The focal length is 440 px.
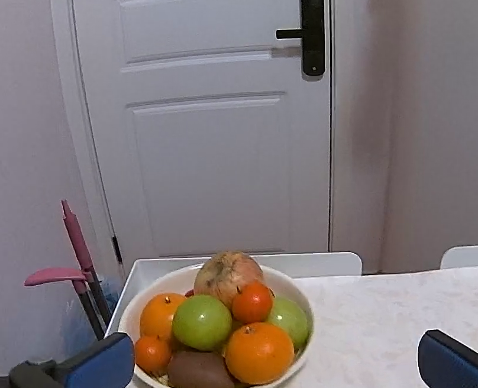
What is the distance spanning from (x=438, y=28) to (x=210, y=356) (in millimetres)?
842

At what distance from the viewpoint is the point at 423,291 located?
1.567ft

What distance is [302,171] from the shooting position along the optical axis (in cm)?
139.3

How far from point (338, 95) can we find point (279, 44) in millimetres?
232

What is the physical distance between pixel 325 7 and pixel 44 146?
0.878 meters

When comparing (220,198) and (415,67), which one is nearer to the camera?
(415,67)

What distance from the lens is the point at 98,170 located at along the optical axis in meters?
1.415

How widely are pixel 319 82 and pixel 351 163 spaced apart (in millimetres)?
279

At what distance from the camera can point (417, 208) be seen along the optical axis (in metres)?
1.104

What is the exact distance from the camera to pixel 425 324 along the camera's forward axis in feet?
1.416

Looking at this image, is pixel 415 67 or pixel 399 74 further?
pixel 399 74

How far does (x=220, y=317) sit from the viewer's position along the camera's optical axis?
0.371 m

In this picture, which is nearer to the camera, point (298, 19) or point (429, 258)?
point (429, 258)

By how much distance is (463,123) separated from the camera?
783mm

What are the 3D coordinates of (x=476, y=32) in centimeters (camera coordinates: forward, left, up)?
(67.5, -41.9, 30.3)

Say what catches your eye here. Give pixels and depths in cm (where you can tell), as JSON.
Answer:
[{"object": "white panelled door", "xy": [211, 63], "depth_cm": 125.8}, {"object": "tangerine", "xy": [251, 302], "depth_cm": 37.5}, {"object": "pink handle", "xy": [76, 240], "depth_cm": 61.7}, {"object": "green apple", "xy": [203, 327], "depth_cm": 36.3}, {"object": "white bowl", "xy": [301, 299]}, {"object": "brown kiwi", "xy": [200, 371], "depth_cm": 35.3}]

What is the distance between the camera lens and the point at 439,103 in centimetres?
89.5

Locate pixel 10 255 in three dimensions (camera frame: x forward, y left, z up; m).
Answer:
(0.961, 0.556, -0.135)
